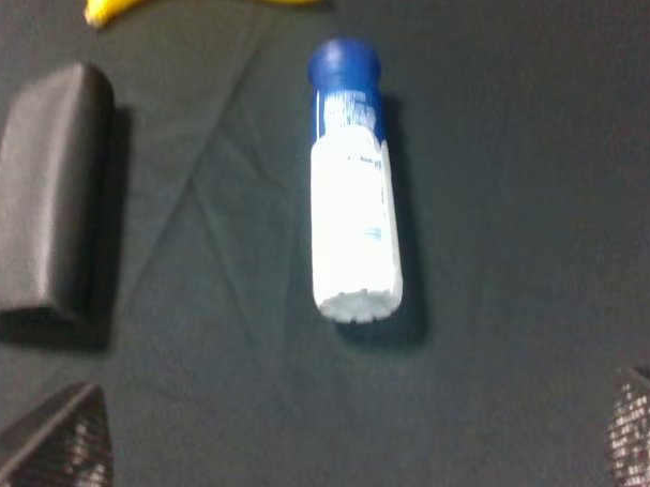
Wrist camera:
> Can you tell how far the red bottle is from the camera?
red bottle not visible
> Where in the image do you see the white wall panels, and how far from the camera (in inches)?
not found
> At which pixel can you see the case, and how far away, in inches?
46,191, 15.5 inches
